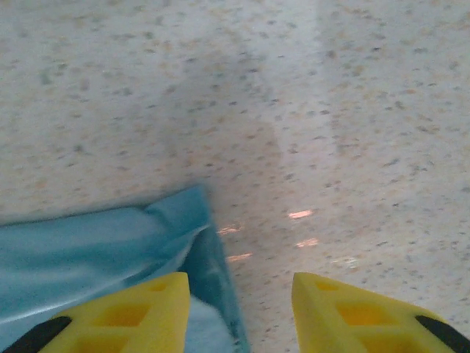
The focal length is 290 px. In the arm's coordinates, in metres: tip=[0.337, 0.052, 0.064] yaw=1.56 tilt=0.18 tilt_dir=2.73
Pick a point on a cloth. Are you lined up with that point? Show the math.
Cloth: at (62, 262)
Spot straight below the gripper: (231, 217)
Error right in the picture ≈ -0.084 m
Error up in the picture ≈ -0.018 m
Picture right, in the arm's axes = (cos(yaw), sin(yaw)) = (cos(1.56), sin(1.56)) = (0.011, 1.000)
Picture up, in the arm's axes = (-sin(yaw), cos(yaw)) = (-1.000, 0.011)
Move = error right × picture right + error up × picture up = -0.084 × (0.011, 1.000) + (-0.018) × (-1.000, 0.011) = (0.017, -0.084) m
Goal = tip + move = (0.337, 0.052) + (0.017, -0.084) = (0.354, -0.032) m
Length of the move = √(0.017² + (-0.084)²) = 0.086 m
Lined up (within 0.02 m)? 0.086 ≥ 0.02, so no
